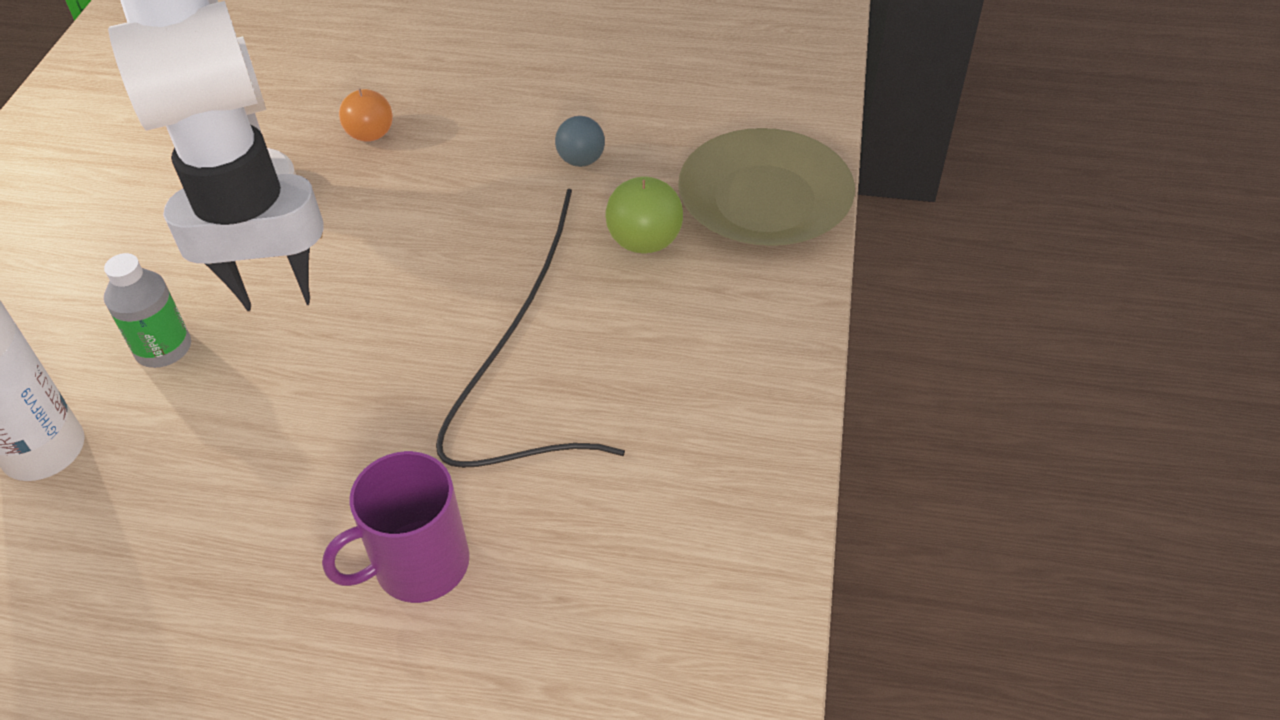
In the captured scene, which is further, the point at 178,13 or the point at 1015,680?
the point at 1015,680

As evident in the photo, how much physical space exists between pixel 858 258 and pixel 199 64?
4.826 ft

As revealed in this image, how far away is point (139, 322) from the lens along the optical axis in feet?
3.550

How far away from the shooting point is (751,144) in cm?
131.3

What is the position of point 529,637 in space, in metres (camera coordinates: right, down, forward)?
(-0.090, 0.226, 0.940)

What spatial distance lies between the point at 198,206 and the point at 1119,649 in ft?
4.385

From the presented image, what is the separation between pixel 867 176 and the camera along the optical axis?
2.168 metres

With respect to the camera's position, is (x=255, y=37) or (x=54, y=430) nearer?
(x=54, y=430)

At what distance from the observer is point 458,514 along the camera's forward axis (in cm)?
93.5

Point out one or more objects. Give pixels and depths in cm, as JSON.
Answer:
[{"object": "plate", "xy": [766, 186], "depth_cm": 128.4}]

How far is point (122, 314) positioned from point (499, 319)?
13.87 inches

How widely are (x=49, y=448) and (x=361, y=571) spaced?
0.324 metres

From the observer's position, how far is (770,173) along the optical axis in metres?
1.298

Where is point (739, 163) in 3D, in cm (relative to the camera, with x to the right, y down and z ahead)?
(11.3, -22.3, 130.6)

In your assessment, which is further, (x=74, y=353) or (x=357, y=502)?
(x=74, y=353)

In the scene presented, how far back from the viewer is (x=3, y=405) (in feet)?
3.187

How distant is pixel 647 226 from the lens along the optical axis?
1.171m

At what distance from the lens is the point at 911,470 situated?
179.8 centimetres
